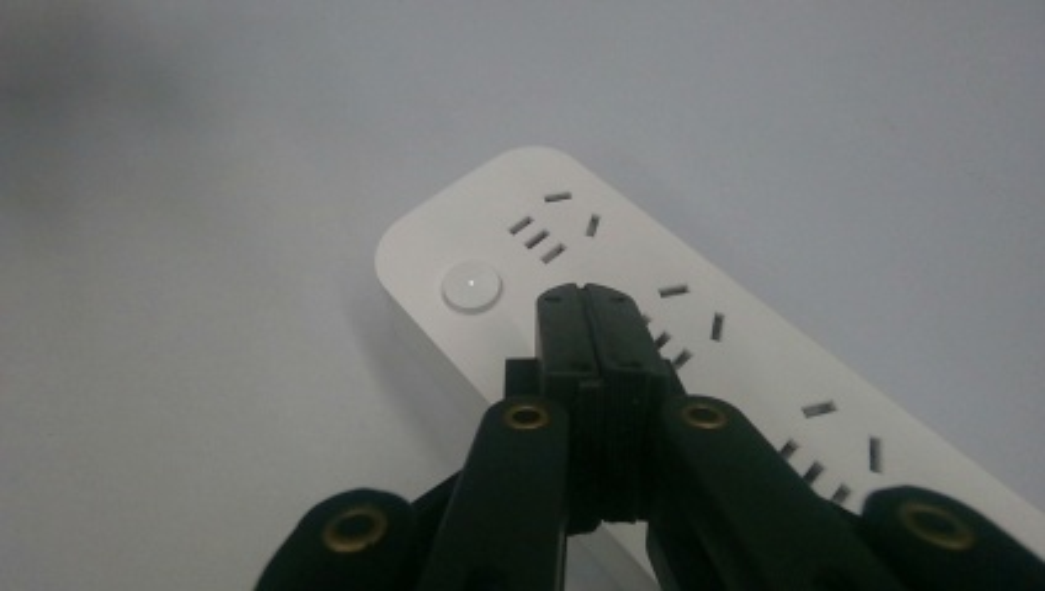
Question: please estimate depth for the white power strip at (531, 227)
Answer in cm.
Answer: about 14.6 centimetres

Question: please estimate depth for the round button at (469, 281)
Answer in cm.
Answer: about 13.5 centimetres

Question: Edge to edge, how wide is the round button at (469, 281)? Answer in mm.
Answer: about 15 millimetres

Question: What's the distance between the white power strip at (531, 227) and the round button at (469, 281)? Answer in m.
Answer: about 0.024 metres

